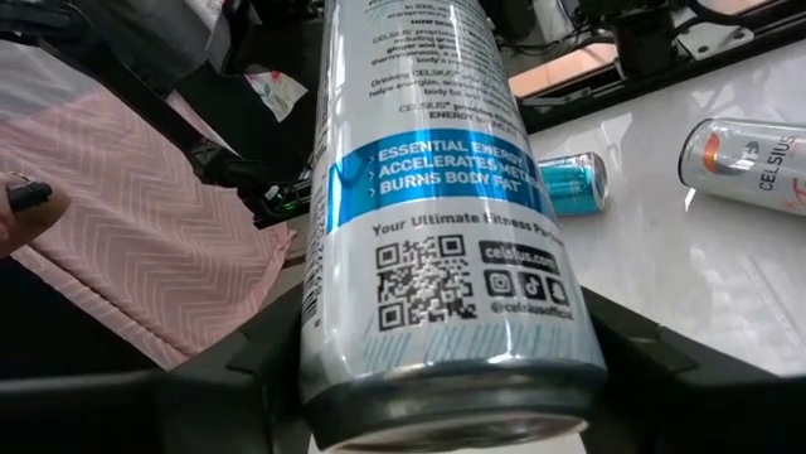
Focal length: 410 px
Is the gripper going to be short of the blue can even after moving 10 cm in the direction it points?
Yes.
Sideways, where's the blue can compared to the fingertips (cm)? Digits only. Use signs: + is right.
13.9
